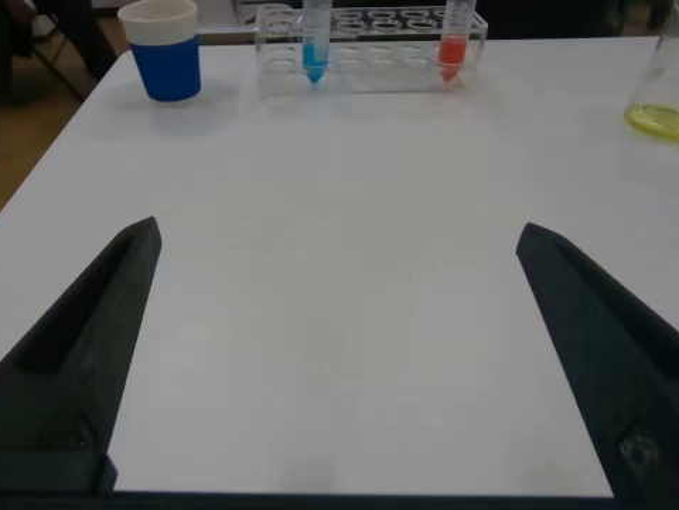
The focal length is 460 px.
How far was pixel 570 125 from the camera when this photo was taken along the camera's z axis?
476 millimetres

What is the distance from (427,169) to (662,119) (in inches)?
8.88

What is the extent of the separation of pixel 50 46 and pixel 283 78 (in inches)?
109.86

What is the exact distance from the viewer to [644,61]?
0.60 m

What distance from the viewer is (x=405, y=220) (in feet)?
1.18

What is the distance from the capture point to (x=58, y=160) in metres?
0.40

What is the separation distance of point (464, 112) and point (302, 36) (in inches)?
7.69

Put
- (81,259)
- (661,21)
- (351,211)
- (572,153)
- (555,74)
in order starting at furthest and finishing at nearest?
(661,21) > (555,74) > (572,153) > (351,211) > (81,259)

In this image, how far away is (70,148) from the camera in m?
0.41

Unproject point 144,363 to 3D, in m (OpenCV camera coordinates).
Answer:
(-0.113, 0.063, 0.256)

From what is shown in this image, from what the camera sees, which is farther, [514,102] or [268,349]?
[514,102]

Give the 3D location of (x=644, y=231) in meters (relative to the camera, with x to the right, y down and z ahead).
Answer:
(0.227, -0.018, 0.361)

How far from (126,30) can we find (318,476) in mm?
433

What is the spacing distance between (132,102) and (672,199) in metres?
0.52

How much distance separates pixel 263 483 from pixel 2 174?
1884 millimetres

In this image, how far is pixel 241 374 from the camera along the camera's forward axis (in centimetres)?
25.4

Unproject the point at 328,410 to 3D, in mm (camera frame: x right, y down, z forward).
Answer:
(-6, 82, 243)

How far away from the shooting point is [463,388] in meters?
0.26

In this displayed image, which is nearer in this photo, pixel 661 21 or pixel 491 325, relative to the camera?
pixel 491 325

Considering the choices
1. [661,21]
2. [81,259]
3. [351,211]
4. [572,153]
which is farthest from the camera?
[661,21]

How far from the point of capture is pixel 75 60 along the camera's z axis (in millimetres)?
2363

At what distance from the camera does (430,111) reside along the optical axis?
1.607ft

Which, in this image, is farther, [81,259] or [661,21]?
[661,21]
